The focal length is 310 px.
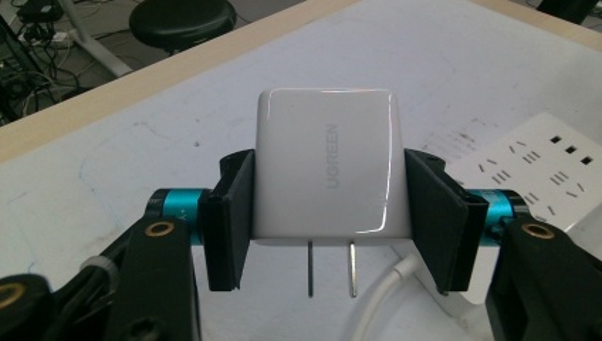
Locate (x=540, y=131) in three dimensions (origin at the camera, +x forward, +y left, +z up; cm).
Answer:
(28.2, -22.3, 3.5)

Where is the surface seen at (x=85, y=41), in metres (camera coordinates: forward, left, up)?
(1.516, 1.064, 0.636)

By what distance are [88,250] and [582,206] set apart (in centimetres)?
36.8

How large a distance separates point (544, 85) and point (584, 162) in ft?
0.57

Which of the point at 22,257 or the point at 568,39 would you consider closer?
the point at 22,257

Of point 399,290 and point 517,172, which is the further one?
point 517,172

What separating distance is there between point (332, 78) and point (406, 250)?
0.23 meters

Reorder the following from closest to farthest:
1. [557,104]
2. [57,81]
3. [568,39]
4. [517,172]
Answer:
[517,172]
[557,104]
[568,39]
[57,81]

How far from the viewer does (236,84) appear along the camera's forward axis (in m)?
0.35

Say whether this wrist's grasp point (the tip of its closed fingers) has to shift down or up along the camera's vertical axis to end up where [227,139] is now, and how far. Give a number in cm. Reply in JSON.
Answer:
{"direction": "up", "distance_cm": 3.5}

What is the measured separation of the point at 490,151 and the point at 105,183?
1.080 ft

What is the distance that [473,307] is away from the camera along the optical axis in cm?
18.5

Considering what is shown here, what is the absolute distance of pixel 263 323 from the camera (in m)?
0.20

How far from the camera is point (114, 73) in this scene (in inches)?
56.04

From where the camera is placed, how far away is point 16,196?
0.25m

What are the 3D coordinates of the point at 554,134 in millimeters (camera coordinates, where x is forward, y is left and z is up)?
(281, -235, 33)

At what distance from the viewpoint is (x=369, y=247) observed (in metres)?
0.23

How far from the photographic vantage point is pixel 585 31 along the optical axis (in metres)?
0.49

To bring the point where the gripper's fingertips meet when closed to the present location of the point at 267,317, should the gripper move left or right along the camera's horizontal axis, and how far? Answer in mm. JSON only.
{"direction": "left", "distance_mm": 31}

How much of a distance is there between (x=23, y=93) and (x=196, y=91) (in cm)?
152.2

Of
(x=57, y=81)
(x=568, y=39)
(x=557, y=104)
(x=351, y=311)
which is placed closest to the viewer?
(x=351, y=311)

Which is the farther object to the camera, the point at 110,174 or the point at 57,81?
the point at 57,81

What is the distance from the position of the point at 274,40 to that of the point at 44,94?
4.982 ft

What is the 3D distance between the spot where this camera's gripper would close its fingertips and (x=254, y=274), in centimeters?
12.9

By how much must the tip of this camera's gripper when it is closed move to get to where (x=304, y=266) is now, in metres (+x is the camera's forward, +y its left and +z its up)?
(0.108, 0.007, -0.063)

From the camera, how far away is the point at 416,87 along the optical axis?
0.37 meters

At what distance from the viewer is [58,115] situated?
0.32 metres
